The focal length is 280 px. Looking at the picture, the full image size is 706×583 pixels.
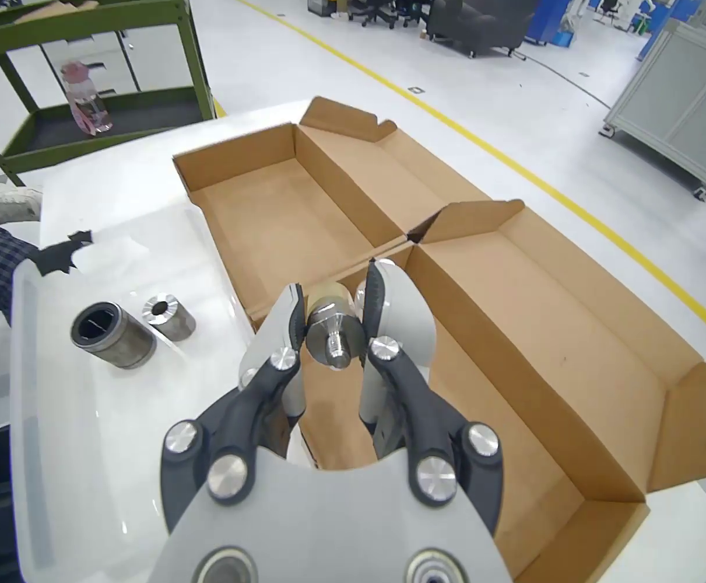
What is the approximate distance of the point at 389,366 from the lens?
3.41 inches

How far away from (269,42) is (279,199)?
3.155m

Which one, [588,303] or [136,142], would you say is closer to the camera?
[588,303]

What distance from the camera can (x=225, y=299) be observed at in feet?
1.179

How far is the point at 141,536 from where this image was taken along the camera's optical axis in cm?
22.8

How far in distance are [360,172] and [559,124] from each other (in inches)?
99.31

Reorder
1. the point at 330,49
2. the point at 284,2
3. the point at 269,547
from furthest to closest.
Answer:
the point at 284,2 → the point at 330,49 → the point at 269,547

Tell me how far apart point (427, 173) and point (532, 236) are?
22.4cm

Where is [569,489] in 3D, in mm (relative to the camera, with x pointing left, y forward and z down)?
(-217, 268, 198)

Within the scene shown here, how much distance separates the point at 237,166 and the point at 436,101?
85.67 inches

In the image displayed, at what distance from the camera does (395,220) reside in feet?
1.185

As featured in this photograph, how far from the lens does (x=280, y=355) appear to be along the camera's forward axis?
0.292 ft

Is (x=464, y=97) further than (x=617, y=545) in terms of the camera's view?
Yes

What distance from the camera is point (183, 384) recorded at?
0.302m

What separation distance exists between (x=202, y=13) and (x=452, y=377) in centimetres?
488.2

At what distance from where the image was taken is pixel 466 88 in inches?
88.59

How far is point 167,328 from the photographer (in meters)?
0.296

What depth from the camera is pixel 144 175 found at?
0.479 meters

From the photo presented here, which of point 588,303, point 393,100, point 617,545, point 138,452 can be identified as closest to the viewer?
point 617,545

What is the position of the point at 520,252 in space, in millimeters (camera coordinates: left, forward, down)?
(-257, 429, -59)

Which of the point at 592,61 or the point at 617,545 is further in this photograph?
the point at 592,61

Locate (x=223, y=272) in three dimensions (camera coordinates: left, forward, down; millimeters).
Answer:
(128, 269, -19)

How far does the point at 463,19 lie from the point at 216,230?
3.621m
